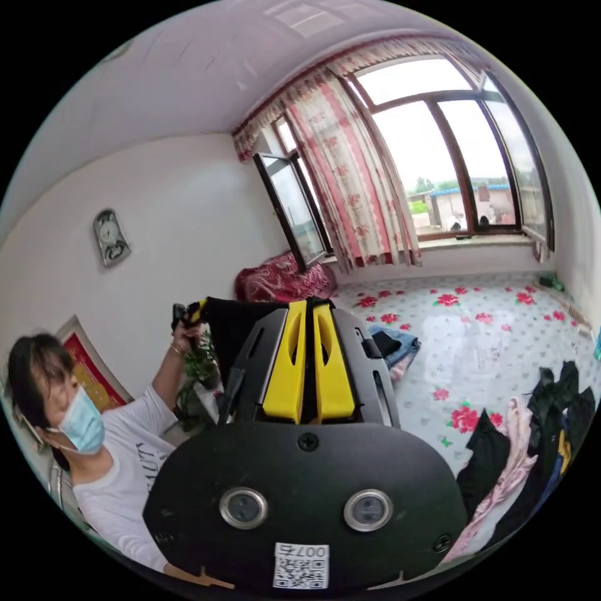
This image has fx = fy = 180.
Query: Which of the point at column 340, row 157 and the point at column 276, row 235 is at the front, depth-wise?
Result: point at column 340, row 157
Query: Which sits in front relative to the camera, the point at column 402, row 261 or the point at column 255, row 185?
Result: point at column 402, row 261
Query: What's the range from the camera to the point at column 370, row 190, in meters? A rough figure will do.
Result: 1.5
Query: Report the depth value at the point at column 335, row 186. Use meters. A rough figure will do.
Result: 1.6
